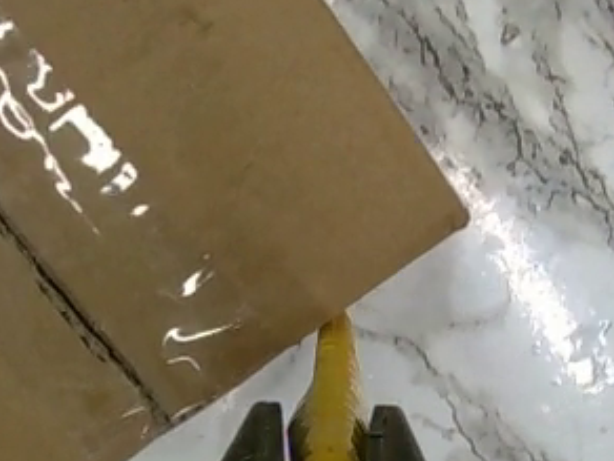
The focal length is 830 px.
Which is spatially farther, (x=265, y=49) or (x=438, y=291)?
(x=438, y=291)

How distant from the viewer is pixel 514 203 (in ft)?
0.851

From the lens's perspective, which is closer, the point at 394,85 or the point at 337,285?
the point at 337,285

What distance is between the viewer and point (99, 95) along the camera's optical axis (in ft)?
0.537

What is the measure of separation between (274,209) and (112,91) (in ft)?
0.124

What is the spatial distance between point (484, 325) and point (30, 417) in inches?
5.85

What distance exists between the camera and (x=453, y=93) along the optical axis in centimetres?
25.5

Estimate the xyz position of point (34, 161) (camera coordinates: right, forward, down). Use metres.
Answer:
(-0.052, 0.165, -0.013)

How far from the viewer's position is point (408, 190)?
0.545 feet

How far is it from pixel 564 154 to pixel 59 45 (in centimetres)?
15.9

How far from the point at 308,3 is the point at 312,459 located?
0.087 metres

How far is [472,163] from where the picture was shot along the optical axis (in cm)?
25.8

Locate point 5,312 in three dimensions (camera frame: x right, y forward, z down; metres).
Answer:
(-0.060, 0.168, 0.017)

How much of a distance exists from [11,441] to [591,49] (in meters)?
0.196

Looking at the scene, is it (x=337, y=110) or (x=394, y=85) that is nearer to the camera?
(x=337, y=110)

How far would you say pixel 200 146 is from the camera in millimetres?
165

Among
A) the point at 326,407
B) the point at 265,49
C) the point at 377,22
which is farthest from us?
the point at 377,22

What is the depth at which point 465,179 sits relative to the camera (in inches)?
10.19

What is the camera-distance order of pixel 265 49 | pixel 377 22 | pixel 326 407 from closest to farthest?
pixel 326 407, pixel 265 49, pixel 377 22

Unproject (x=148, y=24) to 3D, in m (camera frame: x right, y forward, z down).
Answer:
(-0.029, 0.162, -0.038)

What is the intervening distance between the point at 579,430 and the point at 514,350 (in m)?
0.037

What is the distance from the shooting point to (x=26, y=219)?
16.6 centimetres

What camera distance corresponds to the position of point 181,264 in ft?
0.548
